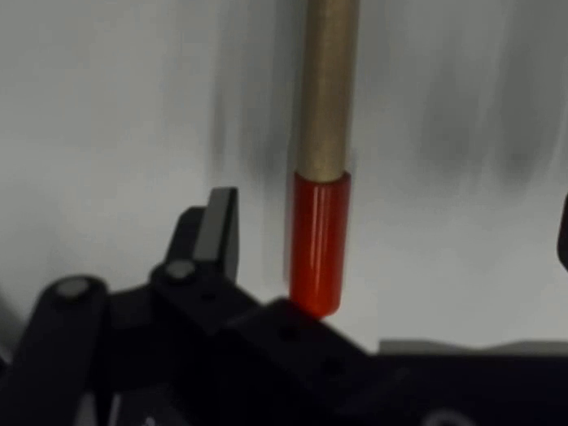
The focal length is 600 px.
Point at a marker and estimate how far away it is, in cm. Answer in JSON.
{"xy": [321, 176], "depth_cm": 17.3}
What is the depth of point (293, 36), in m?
0.169
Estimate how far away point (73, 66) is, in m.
0.173
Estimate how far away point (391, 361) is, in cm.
8.6
